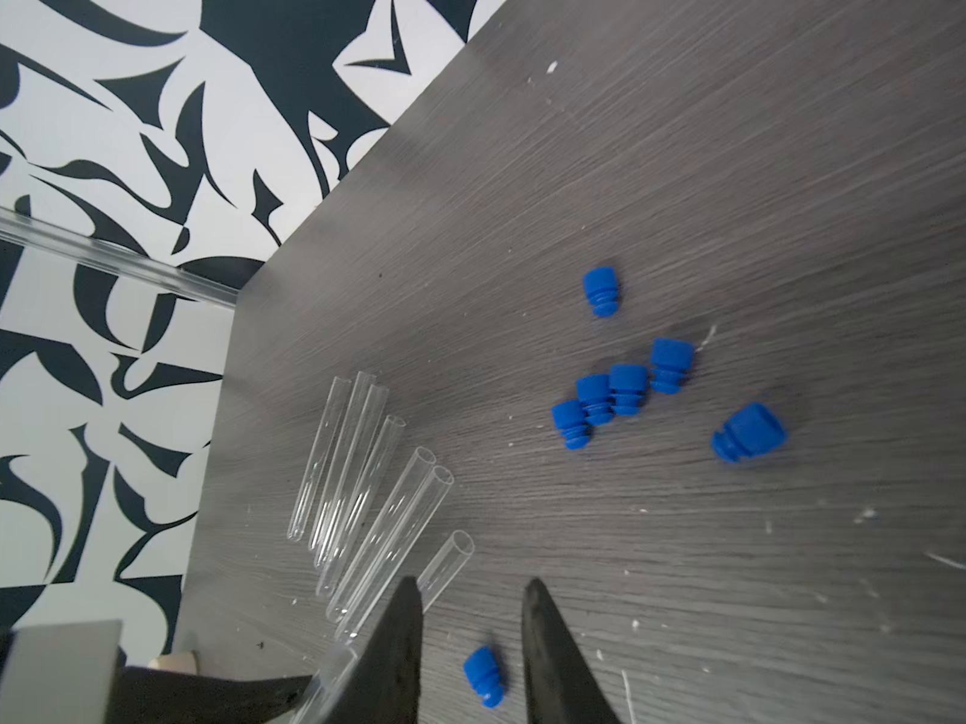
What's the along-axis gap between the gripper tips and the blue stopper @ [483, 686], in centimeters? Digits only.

4.8

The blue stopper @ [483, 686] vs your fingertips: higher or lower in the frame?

lower

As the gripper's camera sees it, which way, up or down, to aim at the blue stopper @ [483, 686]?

down

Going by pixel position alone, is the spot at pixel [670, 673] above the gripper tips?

no

